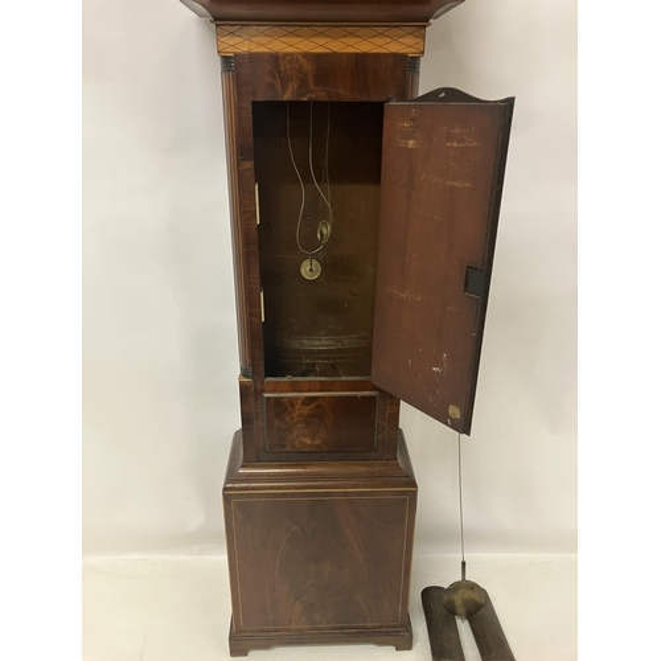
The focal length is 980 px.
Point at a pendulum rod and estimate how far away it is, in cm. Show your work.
Position in the image: (462, 505)
Endpoints: (458, 432), (463, 579)
Span in the image = sqrt((463 - 458)^2 + (579 - 432)^2) = 147 px
Physical span: about 36.1 cm
Distance from the camera = focal length * physical span / span in the image = 980 * 36.1 / 147 = 240.7 cm
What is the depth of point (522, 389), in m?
2.328
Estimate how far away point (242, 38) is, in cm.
179.0
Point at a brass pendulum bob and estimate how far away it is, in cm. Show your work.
Position in the image: (464, 596)
Endpoints: (459, 616), (464, 561)
Span in the image = sqrt((464 - 459)^2 + (616 - 561)^2) = 55 px
Physical span: about 12.4 cm
Distance from the camera = focal length * physical span / span in the image = 980 * 12.4 / 55 = 220.9 cm
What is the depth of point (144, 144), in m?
2.112
